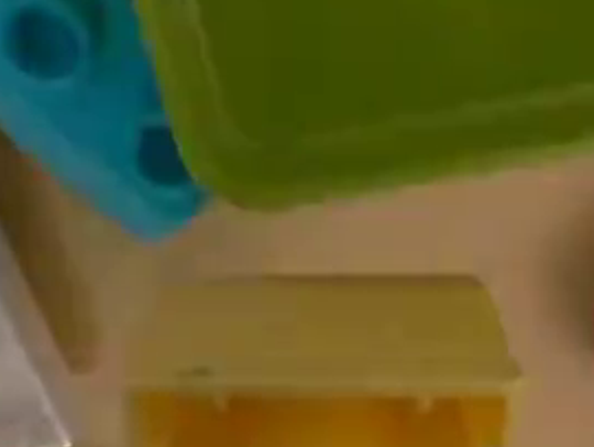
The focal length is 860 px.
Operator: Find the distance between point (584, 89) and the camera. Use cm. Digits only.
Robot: 7.7
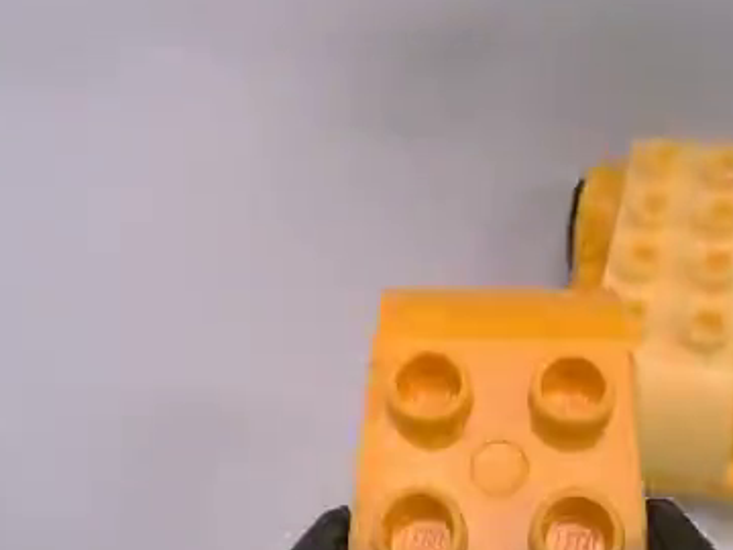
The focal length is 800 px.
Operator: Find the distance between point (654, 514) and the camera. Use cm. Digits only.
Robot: 8.4
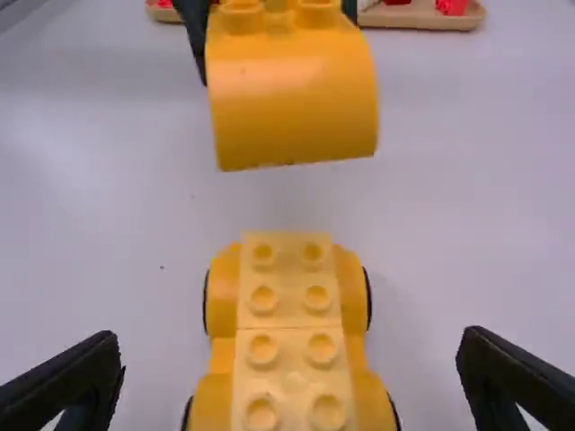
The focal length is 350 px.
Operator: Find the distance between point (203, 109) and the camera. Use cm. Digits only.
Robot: 26.3
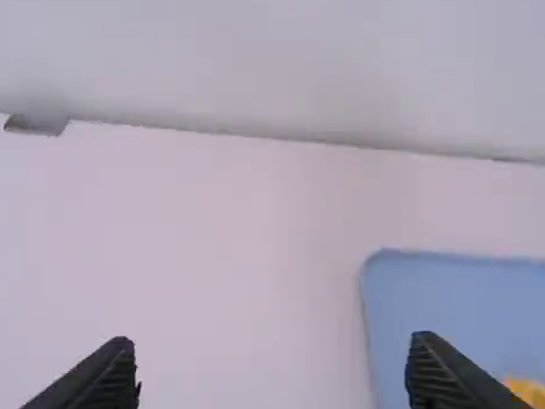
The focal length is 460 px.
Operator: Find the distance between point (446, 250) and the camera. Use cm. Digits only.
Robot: 44.8
